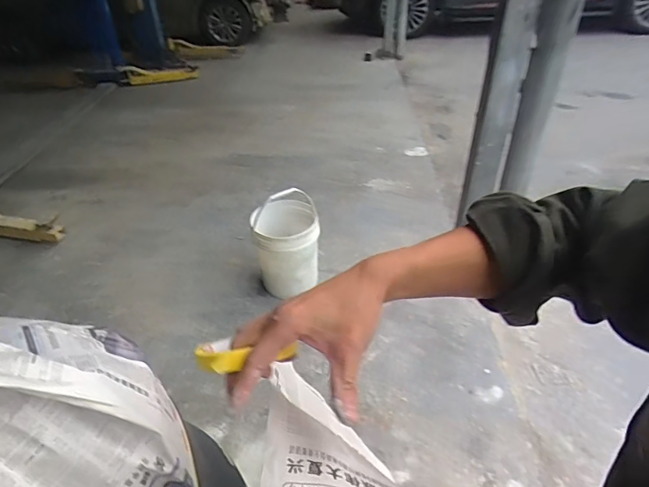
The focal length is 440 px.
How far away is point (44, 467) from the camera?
0.46 m

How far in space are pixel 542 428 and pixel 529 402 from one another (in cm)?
10.7

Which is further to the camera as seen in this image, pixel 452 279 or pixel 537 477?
pixel 537 477

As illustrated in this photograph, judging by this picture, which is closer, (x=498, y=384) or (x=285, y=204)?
(x=498, y=384)

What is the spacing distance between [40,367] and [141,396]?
0.13 metres

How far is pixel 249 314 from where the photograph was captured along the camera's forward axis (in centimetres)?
191.6

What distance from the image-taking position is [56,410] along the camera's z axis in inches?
18.78

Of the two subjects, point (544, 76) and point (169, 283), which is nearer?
point (544, 76)

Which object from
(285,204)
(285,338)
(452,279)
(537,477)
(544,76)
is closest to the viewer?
(285,338)

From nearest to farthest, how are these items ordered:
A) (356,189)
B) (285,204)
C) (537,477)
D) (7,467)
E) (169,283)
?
(7,467) → (537,477) → (285,204) → (169,283) → (356,189)

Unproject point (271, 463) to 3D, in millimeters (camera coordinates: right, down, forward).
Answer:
(-39, 161, 315)

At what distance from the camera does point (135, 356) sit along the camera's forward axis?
599 mm

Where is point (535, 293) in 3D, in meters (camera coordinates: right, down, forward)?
(0.186, 0.044, 0.404)

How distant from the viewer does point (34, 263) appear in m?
2.21

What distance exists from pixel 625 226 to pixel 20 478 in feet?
2.08

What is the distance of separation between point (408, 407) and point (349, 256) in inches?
33.73

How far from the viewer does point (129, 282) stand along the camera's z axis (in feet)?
6.81

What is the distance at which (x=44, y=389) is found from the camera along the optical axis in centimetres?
44.5

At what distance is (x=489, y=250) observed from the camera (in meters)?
0.41

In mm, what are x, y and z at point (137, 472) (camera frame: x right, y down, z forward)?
(-224, 274, 504)

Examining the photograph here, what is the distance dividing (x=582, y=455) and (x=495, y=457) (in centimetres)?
27.0

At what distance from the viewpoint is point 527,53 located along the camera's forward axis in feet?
4.72

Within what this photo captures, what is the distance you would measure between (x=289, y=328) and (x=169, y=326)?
64.51 inches
